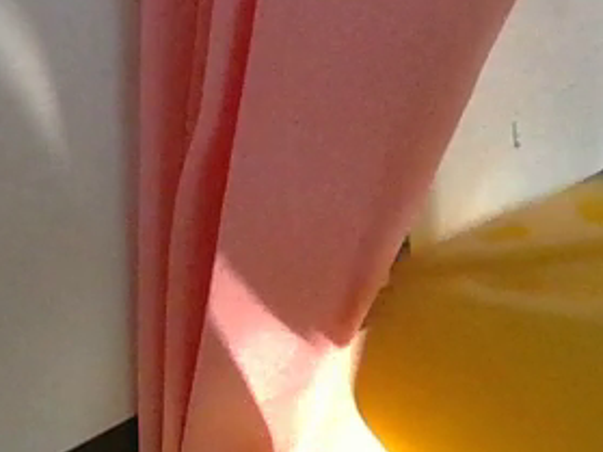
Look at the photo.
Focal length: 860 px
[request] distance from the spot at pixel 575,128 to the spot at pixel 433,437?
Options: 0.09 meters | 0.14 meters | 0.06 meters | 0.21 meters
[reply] 0.06 meters
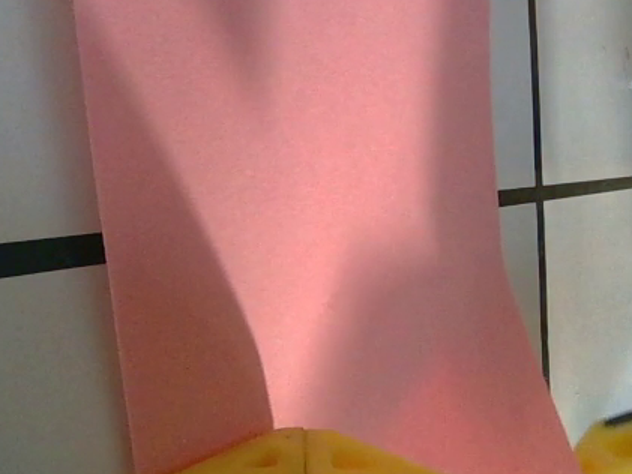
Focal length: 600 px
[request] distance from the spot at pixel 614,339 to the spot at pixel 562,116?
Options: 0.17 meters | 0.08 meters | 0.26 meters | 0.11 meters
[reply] 0.08 meters
